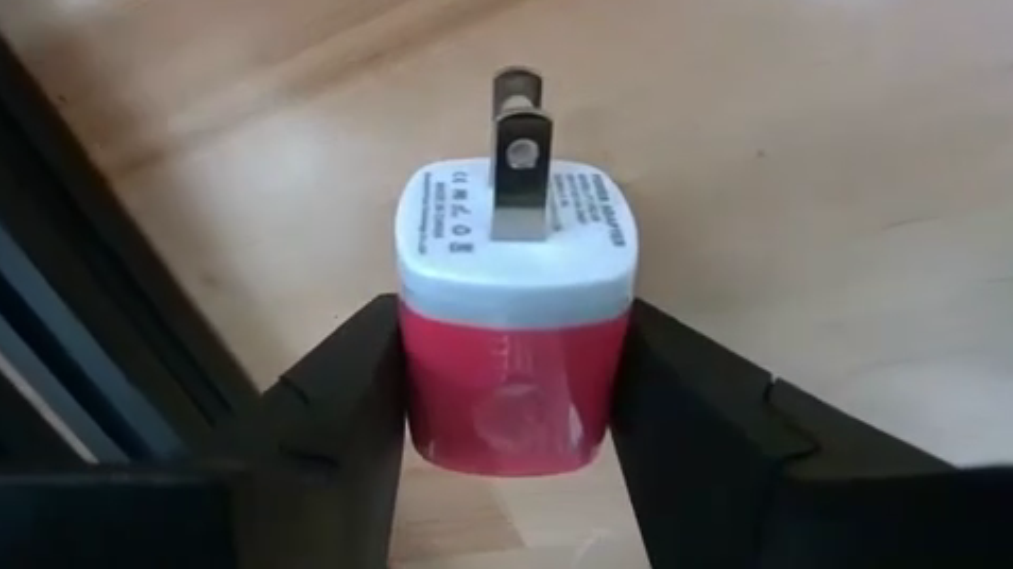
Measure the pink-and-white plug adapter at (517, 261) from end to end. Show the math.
True size ≈ 5.4 cm
Endpoints: (517, 69), (517, 474)
Size in the image = 474 - 69 = 405 px
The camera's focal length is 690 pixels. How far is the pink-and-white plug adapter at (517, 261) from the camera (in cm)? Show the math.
Depth = focal length × true size / size in the image = 690 × 5.4 / 405 = 9.2 cm
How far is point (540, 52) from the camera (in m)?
0.097
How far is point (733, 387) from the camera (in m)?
0.072
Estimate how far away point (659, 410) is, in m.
0.081
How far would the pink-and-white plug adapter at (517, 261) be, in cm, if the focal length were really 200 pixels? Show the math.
Depth = focal length × true size / size in the image = 200 × 5.4 / 405 = 2.7 cm
